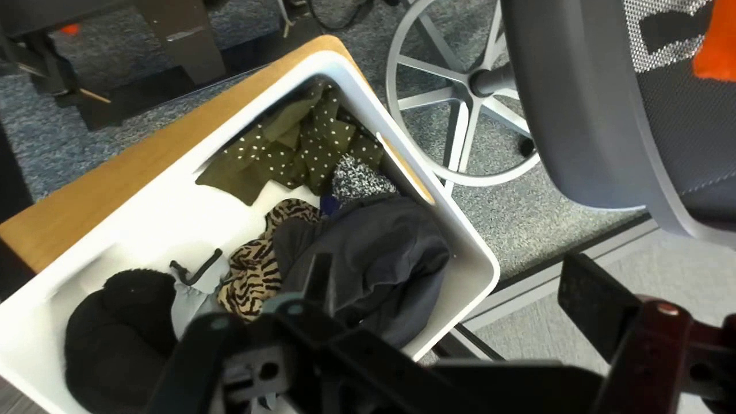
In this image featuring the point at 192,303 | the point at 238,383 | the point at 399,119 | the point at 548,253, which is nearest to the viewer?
the point at 238,383

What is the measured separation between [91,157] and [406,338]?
1.025 m

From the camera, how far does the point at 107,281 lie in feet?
1.493

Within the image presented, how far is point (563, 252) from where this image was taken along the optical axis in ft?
4.948

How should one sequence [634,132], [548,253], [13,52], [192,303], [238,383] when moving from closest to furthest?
1. [238,383]
2. [13,52]
3. [634,132]
4. [192,303]
5. [548,253]

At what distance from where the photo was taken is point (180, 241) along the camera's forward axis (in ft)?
1.608

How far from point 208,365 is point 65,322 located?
43.6 cm

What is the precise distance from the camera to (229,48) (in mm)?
1076

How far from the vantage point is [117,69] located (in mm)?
1061

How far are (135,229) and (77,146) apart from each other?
30.99 inches

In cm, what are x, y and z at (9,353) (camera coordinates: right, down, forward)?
(-29.7, 11.9, 34.8)

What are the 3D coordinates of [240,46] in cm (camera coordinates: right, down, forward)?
(-33.0, -41.6, 107.7)

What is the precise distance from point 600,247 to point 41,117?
1736 millimetres

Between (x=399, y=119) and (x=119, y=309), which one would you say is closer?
(x=119, y=309)

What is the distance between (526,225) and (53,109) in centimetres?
141.8

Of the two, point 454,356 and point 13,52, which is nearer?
point 13,52

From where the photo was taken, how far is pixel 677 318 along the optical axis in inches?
4.38

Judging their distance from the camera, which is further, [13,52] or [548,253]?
[548,253]

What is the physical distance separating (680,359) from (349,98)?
1.215 ft

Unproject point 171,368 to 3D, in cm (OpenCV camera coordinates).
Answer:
(-4.3, 3.4, 9.1)

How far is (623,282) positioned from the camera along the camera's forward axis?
1.558m

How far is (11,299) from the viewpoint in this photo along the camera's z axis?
33.6 centimetres

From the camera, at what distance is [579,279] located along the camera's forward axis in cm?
14.6
